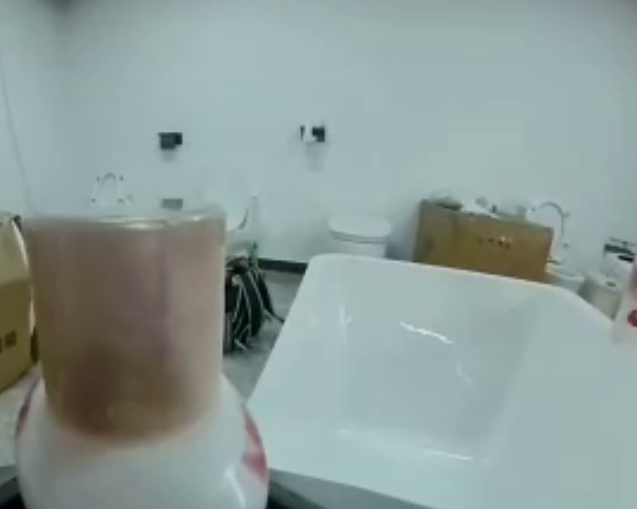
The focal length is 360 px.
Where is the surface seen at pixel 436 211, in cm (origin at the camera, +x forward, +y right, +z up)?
(245.4, 75.1, 26.8)

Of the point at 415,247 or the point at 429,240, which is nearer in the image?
the point at 429,240

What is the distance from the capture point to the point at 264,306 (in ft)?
5.461

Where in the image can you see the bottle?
[126, 410]

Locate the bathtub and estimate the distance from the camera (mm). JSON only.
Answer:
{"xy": [451, 361], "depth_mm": 1033}

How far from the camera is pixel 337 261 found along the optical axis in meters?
1.069

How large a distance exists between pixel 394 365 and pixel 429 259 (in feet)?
5.113

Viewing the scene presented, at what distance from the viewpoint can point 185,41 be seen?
2.625m

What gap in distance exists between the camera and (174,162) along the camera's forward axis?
9.334 feet

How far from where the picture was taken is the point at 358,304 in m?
1.042

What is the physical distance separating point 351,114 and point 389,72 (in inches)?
16.15

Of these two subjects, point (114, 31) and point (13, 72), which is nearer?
point (13, 72)

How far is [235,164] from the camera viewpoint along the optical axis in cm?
283.8

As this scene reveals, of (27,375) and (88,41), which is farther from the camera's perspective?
(88,41)

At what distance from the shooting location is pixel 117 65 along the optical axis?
8.708ft

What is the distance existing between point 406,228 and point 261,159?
119.8 cm

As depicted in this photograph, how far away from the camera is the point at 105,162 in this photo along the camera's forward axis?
9.353 ft

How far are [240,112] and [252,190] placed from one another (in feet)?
2.037

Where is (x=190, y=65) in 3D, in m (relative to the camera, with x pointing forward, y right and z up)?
(2.668, -0.904, 1.567)
